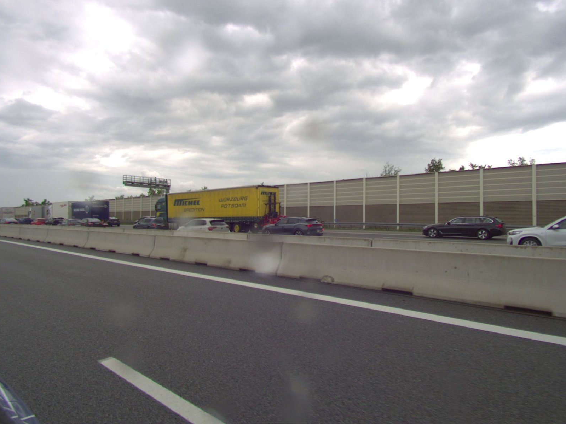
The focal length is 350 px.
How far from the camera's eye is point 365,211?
133 ft

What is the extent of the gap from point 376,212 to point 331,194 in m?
6.48

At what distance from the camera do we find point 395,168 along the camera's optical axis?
5269 cm

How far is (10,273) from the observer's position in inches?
366

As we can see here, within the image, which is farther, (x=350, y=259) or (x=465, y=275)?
(x=350, y=259)

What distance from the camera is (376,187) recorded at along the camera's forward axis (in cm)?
3993

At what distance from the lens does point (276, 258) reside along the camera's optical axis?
8667 millimetres

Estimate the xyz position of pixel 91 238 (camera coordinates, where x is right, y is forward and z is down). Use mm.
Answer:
(-8748, 16059, 1193)

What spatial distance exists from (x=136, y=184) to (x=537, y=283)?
6099cm

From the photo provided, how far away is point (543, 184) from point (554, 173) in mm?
1141

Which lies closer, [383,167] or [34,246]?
[34,246]

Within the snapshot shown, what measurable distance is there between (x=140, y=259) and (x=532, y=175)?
32.4 m

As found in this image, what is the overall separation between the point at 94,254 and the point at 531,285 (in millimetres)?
13601

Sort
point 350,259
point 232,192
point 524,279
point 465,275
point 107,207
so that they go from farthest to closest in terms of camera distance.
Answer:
point 107,207, point 232,192, point 350,259, point 465,275, point 524,279

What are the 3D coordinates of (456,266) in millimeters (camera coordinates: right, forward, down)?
(2954, 6035, 908)

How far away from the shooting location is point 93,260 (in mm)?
11815

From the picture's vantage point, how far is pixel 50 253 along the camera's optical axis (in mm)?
14181

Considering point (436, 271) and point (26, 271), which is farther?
point (26, 271)

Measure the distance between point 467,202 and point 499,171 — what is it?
12.3ft

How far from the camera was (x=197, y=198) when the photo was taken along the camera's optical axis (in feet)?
112

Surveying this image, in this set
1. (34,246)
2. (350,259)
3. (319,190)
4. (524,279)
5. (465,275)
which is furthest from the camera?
(319,190)

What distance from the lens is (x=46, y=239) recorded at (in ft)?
65.6

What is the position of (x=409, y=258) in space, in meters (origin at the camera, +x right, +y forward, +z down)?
(2.34, 6.55, 0.83)
